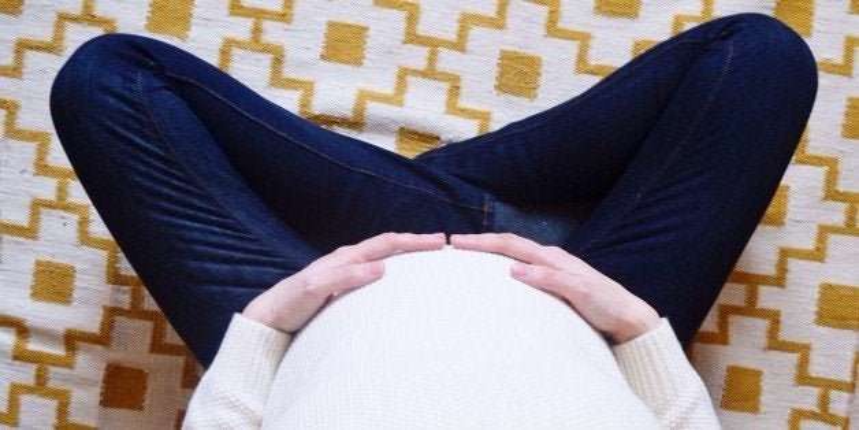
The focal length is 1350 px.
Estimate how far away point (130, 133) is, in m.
1.309
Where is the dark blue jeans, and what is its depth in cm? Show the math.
Location: (527, 178)
Opposite edges: (84, 184), (789, 156)
Size in the image = √((789 − 84)² + (184 − 156)²) = 706 px
Actual size ≈ 70.0 cm
Depth = focal length × actual size / size in the image = 1350 × 70.0 / 706 = 133.9 cm
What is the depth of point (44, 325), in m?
1.551
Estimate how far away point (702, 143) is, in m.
1.325
